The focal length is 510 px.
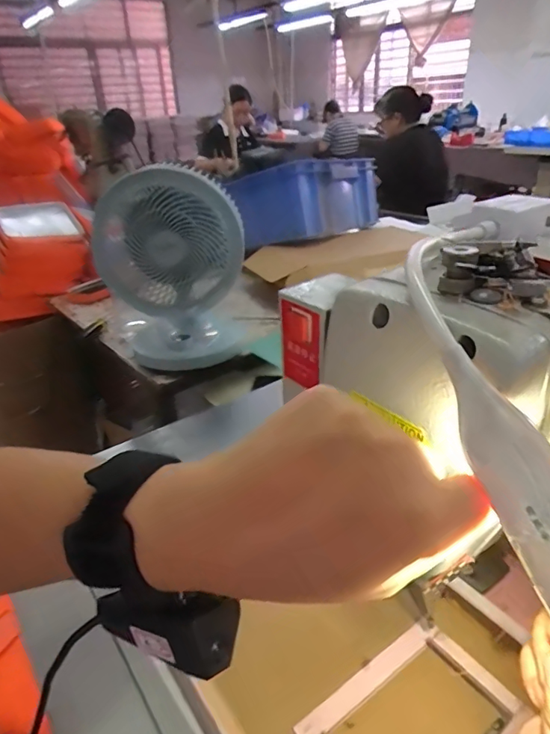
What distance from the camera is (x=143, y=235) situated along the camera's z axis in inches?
29.11

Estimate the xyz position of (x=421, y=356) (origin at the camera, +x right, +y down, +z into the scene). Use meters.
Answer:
(0.067, -0.005, 0.232)

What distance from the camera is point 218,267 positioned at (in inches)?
31.65

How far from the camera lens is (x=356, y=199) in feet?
4.120

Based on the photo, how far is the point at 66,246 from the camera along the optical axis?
1.209 meters

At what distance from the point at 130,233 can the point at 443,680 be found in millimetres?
640

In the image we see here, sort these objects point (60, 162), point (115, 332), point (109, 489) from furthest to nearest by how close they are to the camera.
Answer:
point (60, 162) → point (115, 332) → point (109, 489)

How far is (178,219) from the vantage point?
2.438 ft

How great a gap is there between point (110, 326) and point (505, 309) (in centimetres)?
88.4

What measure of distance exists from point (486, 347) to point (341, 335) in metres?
0.086

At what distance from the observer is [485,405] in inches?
7.69

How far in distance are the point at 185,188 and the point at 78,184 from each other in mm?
1524

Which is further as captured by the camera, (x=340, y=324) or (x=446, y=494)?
(x=340, y=324)

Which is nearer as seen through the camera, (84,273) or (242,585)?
(242,585)

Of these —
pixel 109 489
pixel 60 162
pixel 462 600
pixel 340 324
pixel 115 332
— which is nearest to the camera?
pixel 109 489

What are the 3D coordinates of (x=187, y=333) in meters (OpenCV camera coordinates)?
(-0.147, -0.056, 0.843)

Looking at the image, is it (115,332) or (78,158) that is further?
(78,158)

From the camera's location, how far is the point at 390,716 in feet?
1.046

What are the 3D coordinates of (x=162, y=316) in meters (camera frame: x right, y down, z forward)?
(-0.186, -0.083, 0.836)

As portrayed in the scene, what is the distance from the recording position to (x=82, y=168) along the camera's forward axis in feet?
6.536

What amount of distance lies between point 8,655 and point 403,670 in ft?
2.018

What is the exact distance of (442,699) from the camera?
1.065 ft

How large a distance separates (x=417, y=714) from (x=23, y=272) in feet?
3.731
